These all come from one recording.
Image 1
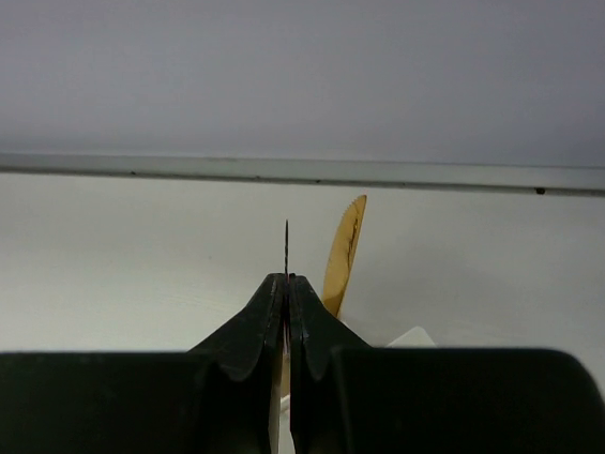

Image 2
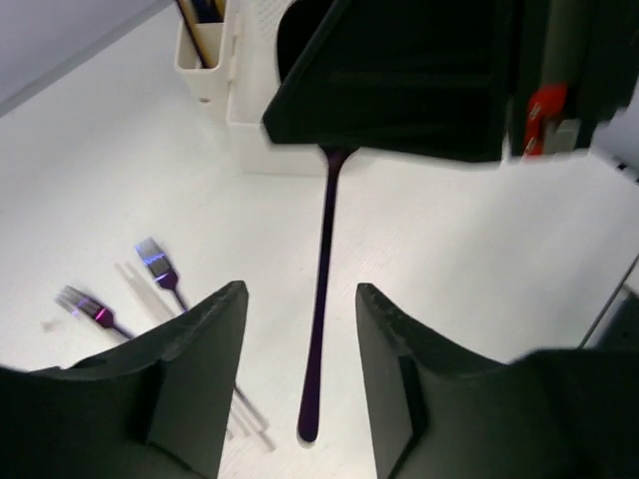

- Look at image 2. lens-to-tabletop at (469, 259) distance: 0.458 meters
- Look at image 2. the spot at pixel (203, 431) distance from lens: 0.107 meters
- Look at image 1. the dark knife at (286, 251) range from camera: 0.437 meters
